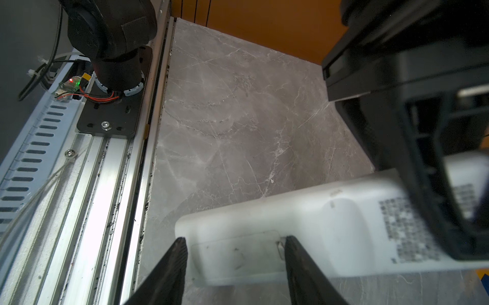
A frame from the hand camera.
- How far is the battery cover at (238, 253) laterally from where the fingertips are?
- right: 0.1 cm
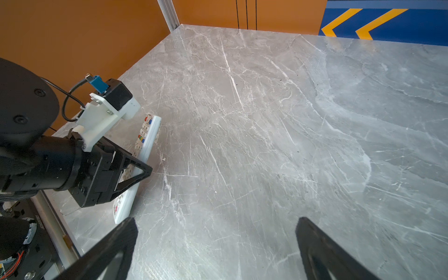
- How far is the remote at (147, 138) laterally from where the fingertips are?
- left: 11.6 cm
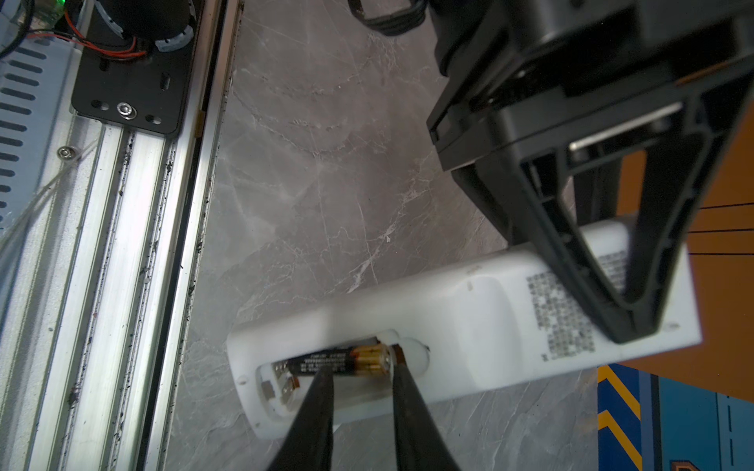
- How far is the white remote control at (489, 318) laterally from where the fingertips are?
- right: 4.6 cm
